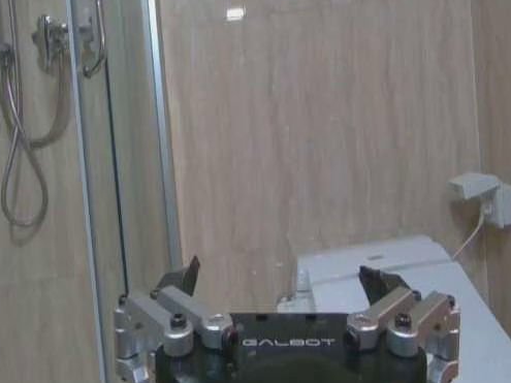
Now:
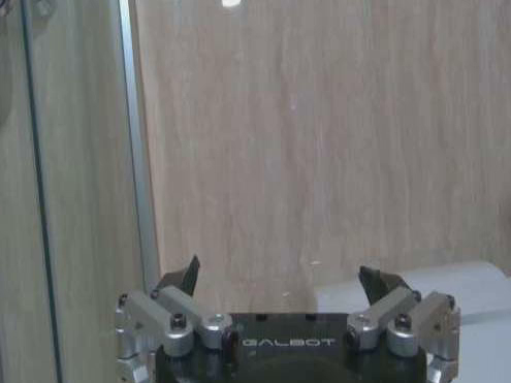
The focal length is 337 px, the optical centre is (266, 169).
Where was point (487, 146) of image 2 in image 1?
[431, 148]
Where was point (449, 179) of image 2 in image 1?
[402, 174]
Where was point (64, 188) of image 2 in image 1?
[125, 179]
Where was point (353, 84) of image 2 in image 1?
[327, 102]
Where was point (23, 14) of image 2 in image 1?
[106, 69]
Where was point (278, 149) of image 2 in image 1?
[270, 151]
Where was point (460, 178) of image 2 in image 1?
[410, 173]
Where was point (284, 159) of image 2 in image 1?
[275, 159]
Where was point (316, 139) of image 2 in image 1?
[299, 144]
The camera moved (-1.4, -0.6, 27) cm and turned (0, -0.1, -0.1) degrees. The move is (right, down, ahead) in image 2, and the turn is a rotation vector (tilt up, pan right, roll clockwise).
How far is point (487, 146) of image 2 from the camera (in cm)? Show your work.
In image 1: (431, 148)
Lens distortion: small, but non-square pixels can throw off triangulation
Depth ≈ 87.4 cm
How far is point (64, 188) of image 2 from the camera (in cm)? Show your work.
In image 1: (125, 179)
Lens distortion: small
Without the rotation = (125, 179) rotated by (0, 0.1, 0.1) degrees = (126, 179)
Parallax in x = 126 − 64 = 62 px
Pixels from centre = 126 − 266 = -140 px
Depth = (focal length × move right − pixels from centre × move ahead) / parallax = (337 × (-1.4) − (-140) × 27) / 62 = (-471.8 − (-3780)) / 62 = 3308.2 / 62 = 53.4 cm
